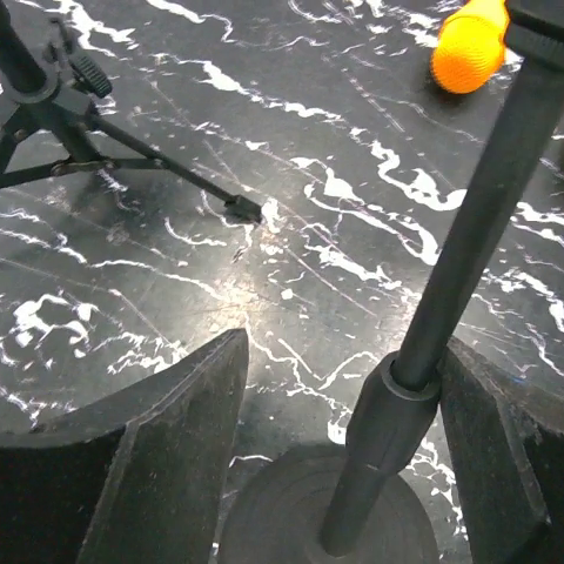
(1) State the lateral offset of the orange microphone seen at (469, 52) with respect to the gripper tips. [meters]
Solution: Should be 0.084 m to the right.
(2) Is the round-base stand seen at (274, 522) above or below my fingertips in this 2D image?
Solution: The round-base stand seen at (274, 522) appears below the fingertips in the 2D image.
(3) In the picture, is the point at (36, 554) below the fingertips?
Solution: Yes.
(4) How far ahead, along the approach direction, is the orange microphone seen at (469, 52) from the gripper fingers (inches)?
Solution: The orange microphone seen at (469, 52): 9.2 in.
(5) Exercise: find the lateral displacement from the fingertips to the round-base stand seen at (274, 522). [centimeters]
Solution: Just about 3.2 cm to the left.
